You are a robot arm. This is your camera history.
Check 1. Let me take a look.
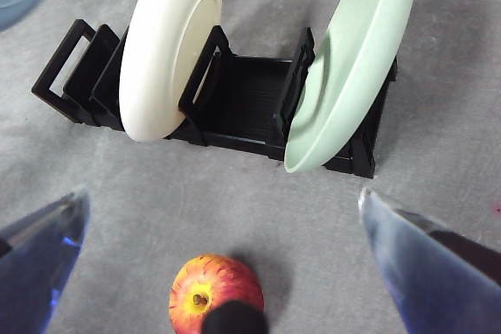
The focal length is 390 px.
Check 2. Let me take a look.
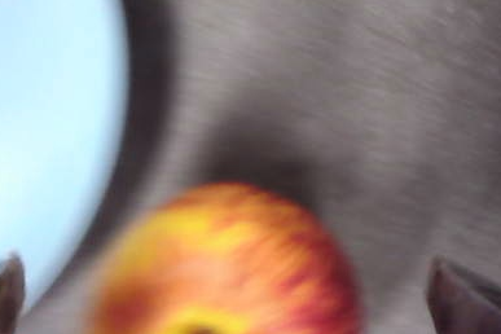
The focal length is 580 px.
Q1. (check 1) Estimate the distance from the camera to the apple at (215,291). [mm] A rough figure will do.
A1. approx. 295 millimetres

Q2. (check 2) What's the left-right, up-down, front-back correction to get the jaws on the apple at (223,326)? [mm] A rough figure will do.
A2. 1 millimetre to the left, 9 millimetres down, 8 millimetres back

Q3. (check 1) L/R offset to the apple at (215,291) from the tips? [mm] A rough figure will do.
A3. 9 millimetres to the left

